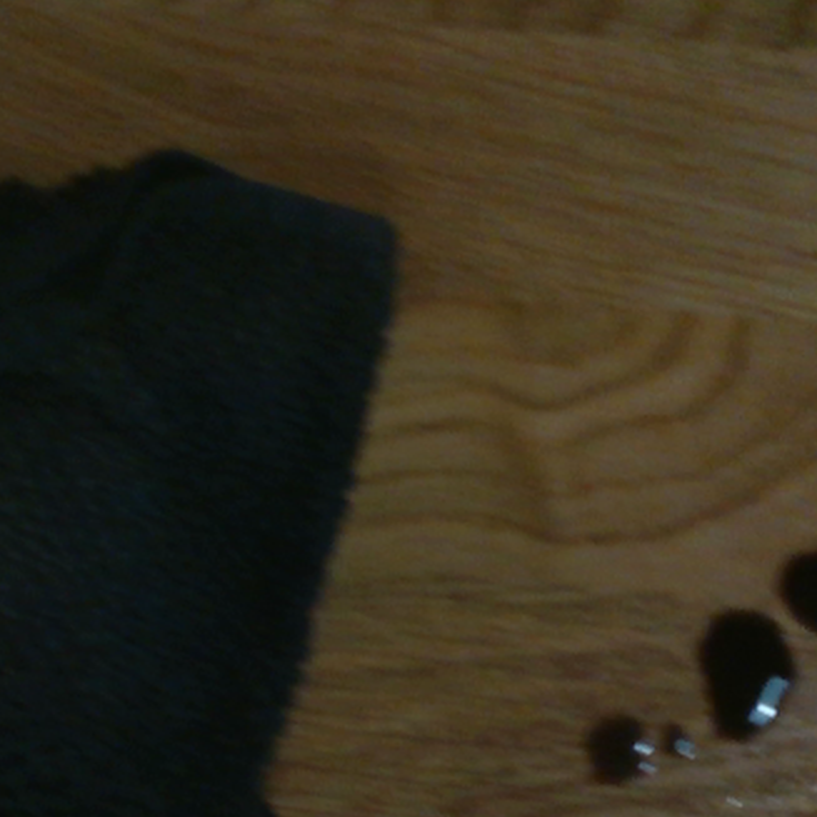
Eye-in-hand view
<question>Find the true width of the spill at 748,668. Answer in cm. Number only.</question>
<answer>1.5</answer>
